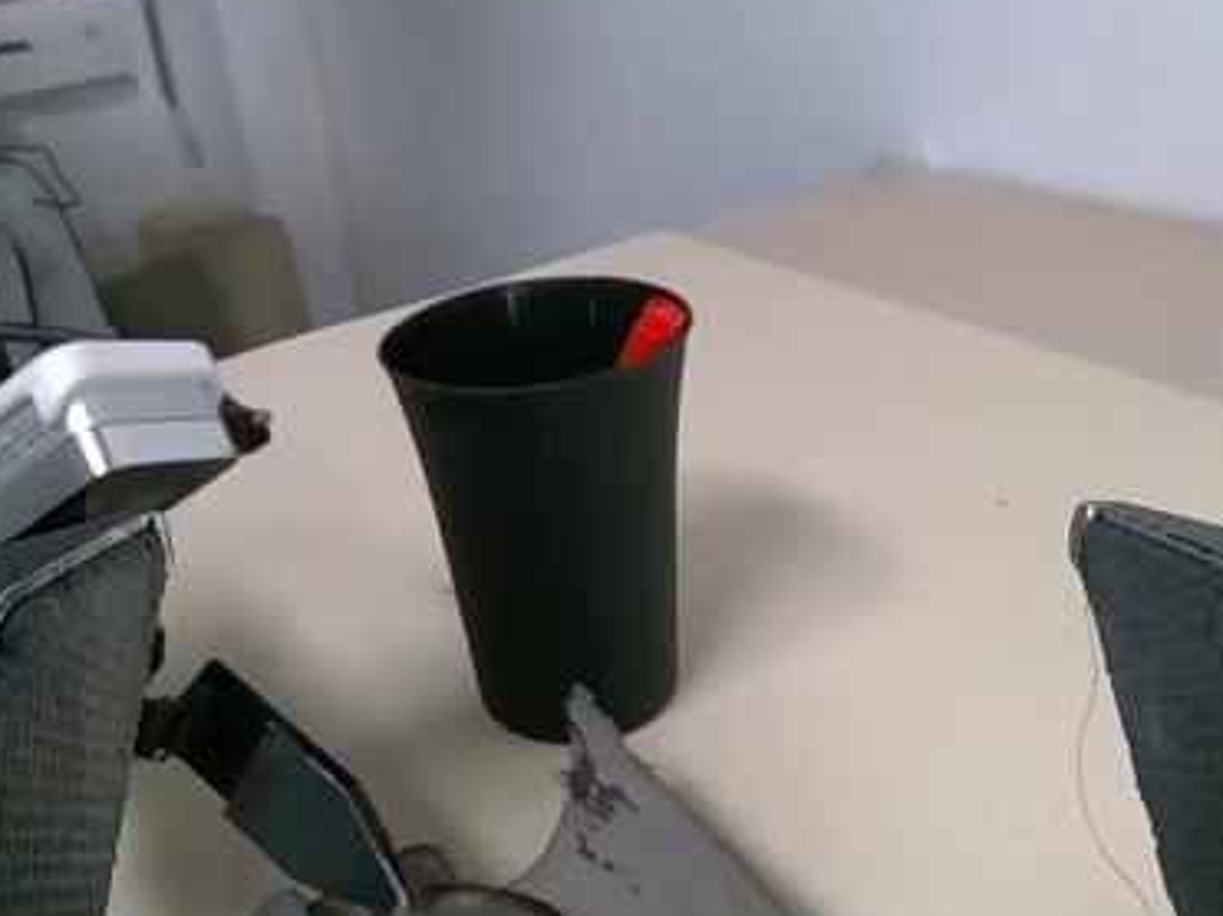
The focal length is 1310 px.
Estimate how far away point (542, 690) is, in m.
0.357
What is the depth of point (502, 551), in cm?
33.4
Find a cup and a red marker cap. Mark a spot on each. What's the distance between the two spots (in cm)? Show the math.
Cup: at (555, 502), depth ≈ 32.3 cm
Red marker cap: at (651, 321), depth ≈ 33.1 cm
Difference across the image ≈ 5.2 cm
Depth difference = 33.1 − 32.3 = 0.8 cm
Total distance = √(difference across the image² + depth difference²) = √(5.2² + 0.8²) = 5.3 cm
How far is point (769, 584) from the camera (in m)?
0.417
